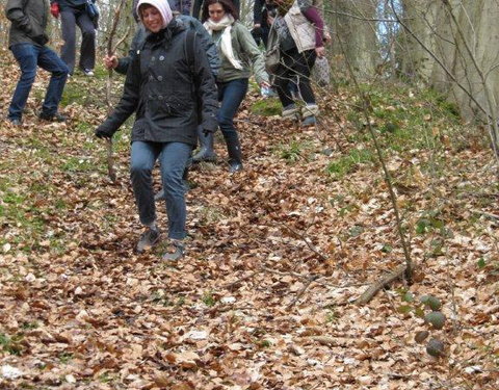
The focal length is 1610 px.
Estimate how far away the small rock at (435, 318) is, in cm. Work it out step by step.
Opposite edges: (424, 319), (445, 319)
Actual size ≈ 11.3 cm
Apparent size = 445 - 424 = 21 px
Distance = focal length · actual size / apparent size = 1610 · 11.3 / 21 = 866.3 cm
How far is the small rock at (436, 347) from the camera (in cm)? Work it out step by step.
Opposite edges: (435, 338), (435, 357)
Actual size ≈ 10.3 cm
Apparent size = 357 - 338 = 19 px
Distance = focal length · actual size / apparent size = 1610 · 10.3 / 19 = 872.8 cm
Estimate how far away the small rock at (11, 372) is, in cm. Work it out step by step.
Opposite edges: (0, 372), (23, 372)
Actual size ≈ 13.5 cm
Apparent size = 23 - 0 = 23 px
Distance = focal length · actual size / apparent size = 1610 · 13.5 / 23 = 945.0 cm
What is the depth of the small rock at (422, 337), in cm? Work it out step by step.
Opposite edges: (414, 336), (428, 336)
Actual size ≈ 7.3 cm
Apparent size = 428 - 414 = 14 px
Distance = focal length · actual size / apparent size = 1610 · 7.3 / 14 = 839.5 cm
